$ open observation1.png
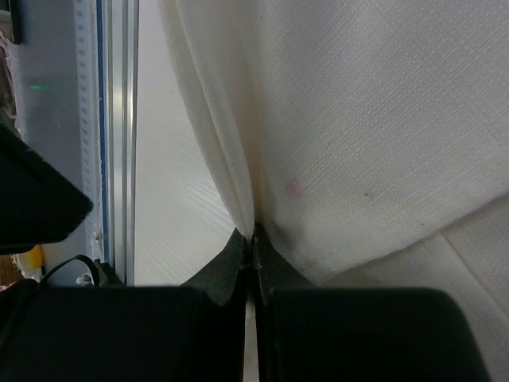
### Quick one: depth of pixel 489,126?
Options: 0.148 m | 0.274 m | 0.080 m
0.080 m

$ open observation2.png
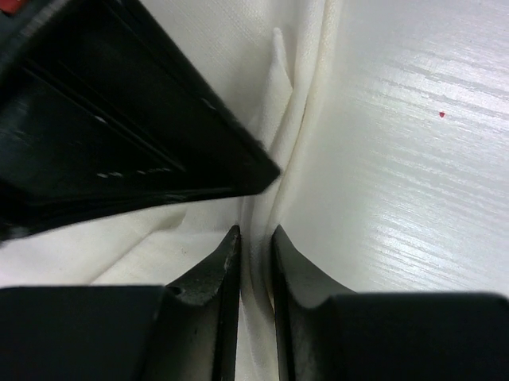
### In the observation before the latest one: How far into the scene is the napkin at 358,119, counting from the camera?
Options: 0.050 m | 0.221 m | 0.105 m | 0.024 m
0.105 m

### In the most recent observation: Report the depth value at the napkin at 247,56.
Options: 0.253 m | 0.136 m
0.136 m

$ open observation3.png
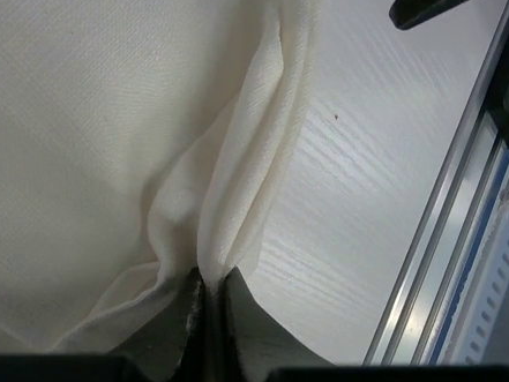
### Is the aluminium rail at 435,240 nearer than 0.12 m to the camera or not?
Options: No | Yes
No

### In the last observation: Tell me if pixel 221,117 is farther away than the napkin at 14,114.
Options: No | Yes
Yes

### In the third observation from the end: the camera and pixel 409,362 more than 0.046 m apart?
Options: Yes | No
No

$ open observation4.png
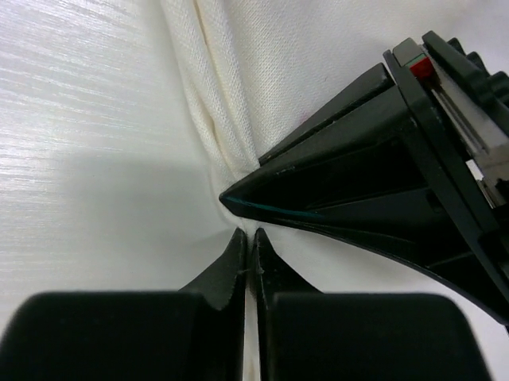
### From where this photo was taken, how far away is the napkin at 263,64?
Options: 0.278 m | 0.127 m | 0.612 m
0.127 m

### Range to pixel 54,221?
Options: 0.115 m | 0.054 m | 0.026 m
0.115 m

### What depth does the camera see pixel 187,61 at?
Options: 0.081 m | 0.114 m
0.114 m

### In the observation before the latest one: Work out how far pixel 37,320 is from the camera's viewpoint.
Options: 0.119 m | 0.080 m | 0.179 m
0.119 m

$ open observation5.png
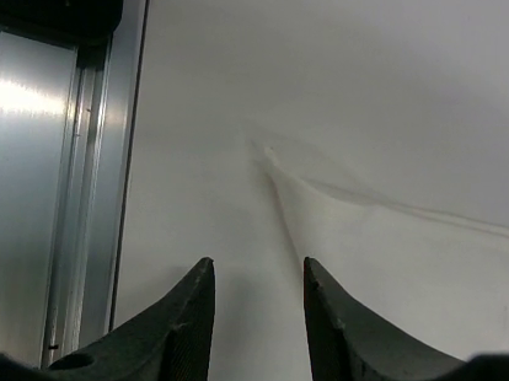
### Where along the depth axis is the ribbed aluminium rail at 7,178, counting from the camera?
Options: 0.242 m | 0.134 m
0.134 m

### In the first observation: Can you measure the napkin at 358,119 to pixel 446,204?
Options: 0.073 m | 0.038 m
0.038 m

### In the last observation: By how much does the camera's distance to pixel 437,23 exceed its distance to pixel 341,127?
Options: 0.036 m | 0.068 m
0.036 m

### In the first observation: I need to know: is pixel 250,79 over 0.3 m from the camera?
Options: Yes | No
No

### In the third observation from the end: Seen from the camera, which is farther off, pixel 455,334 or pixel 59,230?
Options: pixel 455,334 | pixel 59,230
pixel 455,334

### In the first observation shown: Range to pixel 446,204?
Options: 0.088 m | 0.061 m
0.088 m

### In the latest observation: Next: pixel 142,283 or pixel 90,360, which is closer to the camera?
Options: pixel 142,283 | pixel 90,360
pixel 90,360

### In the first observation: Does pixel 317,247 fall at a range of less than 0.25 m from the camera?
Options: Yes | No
Yes

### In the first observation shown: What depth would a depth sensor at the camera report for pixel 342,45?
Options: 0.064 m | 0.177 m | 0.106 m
0.106 m

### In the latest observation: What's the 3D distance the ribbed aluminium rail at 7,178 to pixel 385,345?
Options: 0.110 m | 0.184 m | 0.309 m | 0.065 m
0.110 m

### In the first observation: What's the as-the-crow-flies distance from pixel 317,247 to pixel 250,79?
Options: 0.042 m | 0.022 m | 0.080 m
0.080 m

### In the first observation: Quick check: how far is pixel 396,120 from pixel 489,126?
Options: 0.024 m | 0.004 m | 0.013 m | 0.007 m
0.024 m

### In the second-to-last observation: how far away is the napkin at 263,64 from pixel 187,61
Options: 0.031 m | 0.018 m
0.031 m

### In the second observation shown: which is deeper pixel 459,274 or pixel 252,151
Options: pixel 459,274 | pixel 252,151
pixel 459,274

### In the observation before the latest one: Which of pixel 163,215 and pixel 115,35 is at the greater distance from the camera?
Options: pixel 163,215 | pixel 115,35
pixel 163,215

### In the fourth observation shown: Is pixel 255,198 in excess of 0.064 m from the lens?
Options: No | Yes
Yes

